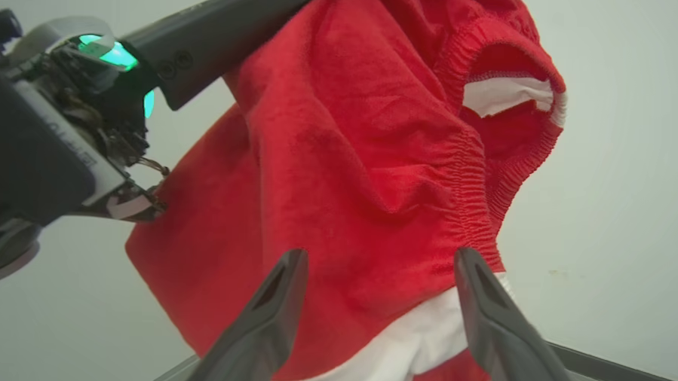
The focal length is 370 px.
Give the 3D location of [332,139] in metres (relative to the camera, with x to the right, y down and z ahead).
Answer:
(-0.002, -0.019, 0.149)

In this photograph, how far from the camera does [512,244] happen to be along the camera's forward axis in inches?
24.67

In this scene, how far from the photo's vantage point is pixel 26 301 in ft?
2.126

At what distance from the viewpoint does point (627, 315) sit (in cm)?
51.0

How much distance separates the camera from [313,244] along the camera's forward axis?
0.457ft

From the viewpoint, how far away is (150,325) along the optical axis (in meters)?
0.780

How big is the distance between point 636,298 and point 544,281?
145mm

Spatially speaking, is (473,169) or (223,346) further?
(473,169)

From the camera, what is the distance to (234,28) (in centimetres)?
16.6

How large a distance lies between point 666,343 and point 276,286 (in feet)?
2.261

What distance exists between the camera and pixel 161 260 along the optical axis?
0.186m

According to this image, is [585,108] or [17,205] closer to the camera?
[17,205]

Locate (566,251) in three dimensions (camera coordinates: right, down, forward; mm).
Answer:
(380, 97, 561)

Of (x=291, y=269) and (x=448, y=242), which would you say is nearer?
(x=291, y=269)

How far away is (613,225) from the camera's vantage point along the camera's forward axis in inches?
19.56

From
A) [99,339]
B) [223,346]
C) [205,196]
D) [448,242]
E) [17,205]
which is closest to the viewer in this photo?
[223,346]

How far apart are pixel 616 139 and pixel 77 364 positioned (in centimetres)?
97.7

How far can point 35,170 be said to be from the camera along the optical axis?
0.123 meters

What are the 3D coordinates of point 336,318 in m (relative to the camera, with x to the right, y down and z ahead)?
(-0.001, 0.048, 0.135)

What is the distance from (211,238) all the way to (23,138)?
0.254ft

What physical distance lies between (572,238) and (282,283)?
0.603m

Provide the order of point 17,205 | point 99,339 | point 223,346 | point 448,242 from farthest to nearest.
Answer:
point 99,339
point 448,242
point 17,205
point 223,346

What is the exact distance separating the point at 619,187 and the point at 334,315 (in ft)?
1.756
